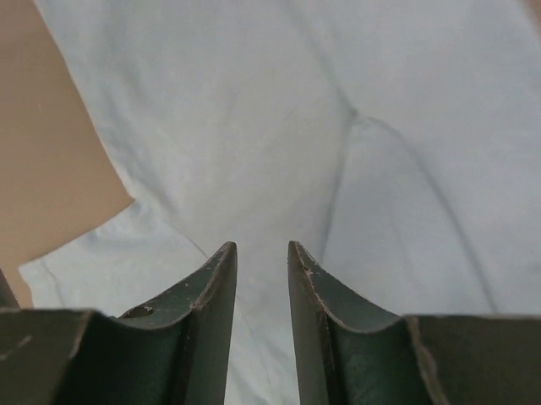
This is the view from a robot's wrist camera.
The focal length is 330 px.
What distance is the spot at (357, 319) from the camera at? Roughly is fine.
3 in.
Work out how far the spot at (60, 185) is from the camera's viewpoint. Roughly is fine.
11 in.
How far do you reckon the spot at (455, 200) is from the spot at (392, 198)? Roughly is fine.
2 in.
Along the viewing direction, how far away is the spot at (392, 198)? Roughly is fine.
10 in.
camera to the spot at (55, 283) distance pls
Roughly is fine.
11 in.
